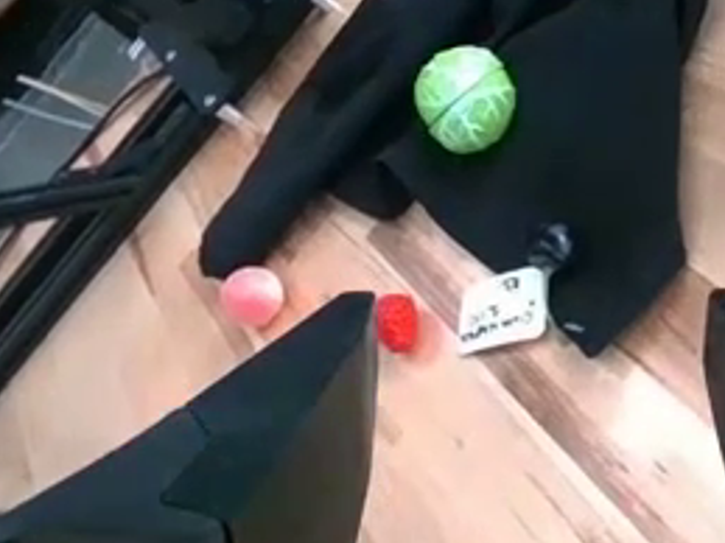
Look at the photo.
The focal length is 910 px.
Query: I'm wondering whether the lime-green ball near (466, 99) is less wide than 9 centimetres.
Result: yes
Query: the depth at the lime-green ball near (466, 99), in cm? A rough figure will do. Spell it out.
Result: forty-five centimetres
